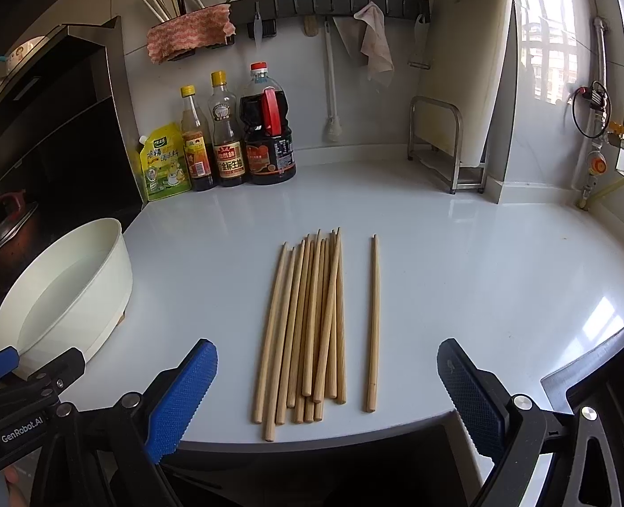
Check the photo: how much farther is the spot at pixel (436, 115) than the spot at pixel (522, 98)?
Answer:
About 14.4 cm
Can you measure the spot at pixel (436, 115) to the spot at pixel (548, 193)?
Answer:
About 29.8 cm
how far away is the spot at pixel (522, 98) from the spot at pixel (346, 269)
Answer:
About 44.1 cm
